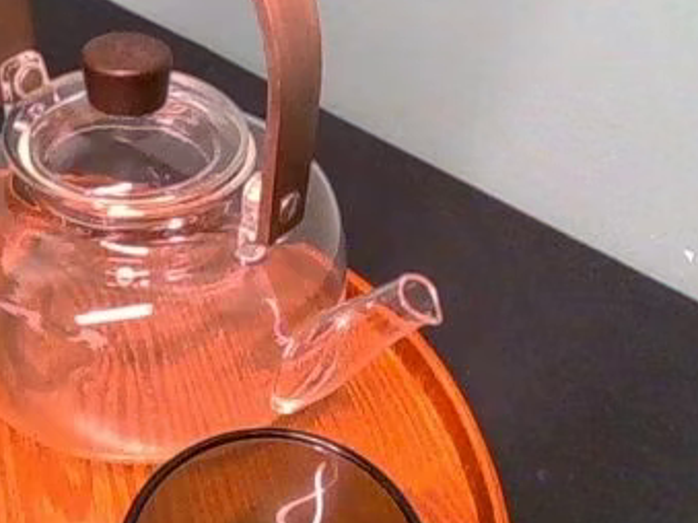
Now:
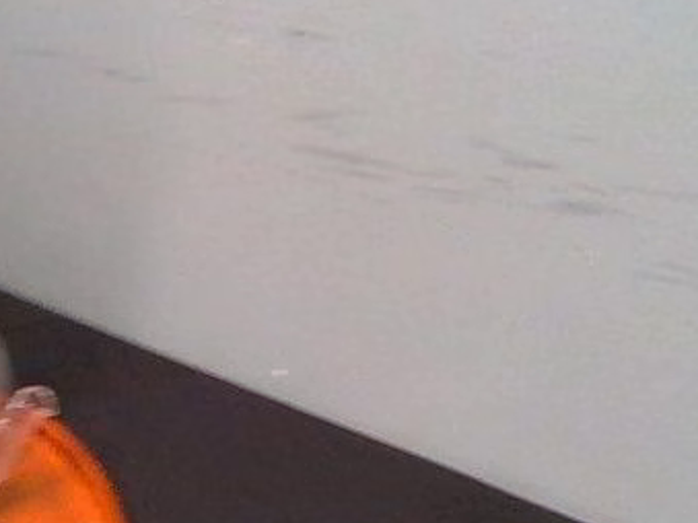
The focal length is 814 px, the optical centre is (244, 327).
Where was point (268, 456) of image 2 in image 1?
[682, 382]
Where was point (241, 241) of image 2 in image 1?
[687, 54]
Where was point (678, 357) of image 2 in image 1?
out of view
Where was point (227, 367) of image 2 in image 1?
[607, 236]
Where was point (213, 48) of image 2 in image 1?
out of view
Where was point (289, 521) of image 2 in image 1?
out of view
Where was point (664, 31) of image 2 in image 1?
out of view
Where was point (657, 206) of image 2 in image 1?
out of view
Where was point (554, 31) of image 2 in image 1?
out of view
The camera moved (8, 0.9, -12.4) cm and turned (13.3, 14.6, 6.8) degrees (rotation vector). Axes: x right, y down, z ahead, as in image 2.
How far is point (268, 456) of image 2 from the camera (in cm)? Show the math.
Same point in image 1: (682, 382)
Lens distortion: small
Without the rotation = (682, 382) rotated by (-13.3, -14.6, -6.8) degrees = (466, 526)
Parallax in x = 466 - 268 = 198 px
Pixels from centre = 466 - 244 = 222 px
Depth = (focal length * move right - pixels from centre * move ahead) / parallax = (814 * 8 - 222 * (-12.4)) / 198 = (6512 - (-2752.8)) / 198 = 9264.8 / 198 = 46.8 cm
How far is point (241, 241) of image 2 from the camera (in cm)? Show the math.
Same point in image 1: (687, 54)
Lens distortion: small
Without the rotation = (687, 54) rotated by (-13.3, -14.6, -6.8) degrees = (412, 236)
Parallax in x = 412 - 241 = 171 px
Pixels from centre = 412 - 244 = 168 px
Depth = (focal length * move right - pixels from centre * move ahead) / parallax = (814 * 8 - 168 * (-12.4)) / 171 = (6512 - (-2083.2)) / 171 = 8595.2 / 171 = 50.3 cm
